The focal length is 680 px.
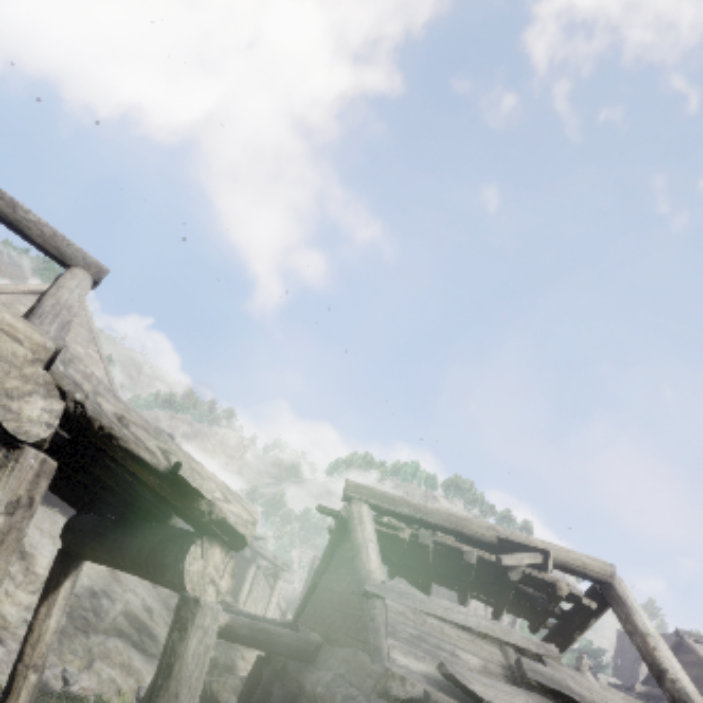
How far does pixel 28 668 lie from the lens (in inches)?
351

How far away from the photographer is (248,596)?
37.1 m

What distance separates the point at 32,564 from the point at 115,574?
4.05 meters

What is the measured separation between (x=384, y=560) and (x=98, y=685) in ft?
38.7

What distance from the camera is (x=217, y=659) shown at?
2692 centimetres

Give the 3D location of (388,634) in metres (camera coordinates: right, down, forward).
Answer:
(0.40, 3.65, 9.35)

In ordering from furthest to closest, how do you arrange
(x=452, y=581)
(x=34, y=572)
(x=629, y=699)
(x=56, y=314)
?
1. (x=34, y=572)
2. (x=452, y=581)
3. (x=629, y=699)
4. (x=56, y=314)

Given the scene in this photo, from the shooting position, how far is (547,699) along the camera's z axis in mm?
9465

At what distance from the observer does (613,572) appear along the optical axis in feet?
44.5

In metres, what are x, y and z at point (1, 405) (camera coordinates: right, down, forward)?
(-2.81, 0.43, 5.13)

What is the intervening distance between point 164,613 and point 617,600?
61.5 ft

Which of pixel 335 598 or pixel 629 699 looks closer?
pixel 629 699

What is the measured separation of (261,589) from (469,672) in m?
31.2

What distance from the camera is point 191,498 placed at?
240 inches

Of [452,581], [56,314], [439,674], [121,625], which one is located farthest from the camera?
[121,625]

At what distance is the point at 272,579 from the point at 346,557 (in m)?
27.5

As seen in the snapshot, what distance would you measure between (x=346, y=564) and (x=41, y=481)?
825 cm

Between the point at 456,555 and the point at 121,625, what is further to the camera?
the point at 121,625

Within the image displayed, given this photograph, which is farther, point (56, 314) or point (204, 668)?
point (56, 314)

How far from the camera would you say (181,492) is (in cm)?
605

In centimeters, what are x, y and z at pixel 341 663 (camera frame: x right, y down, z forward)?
(-22, 439, 1011)

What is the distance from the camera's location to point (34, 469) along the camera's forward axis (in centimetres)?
521

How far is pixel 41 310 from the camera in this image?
22.9 ft
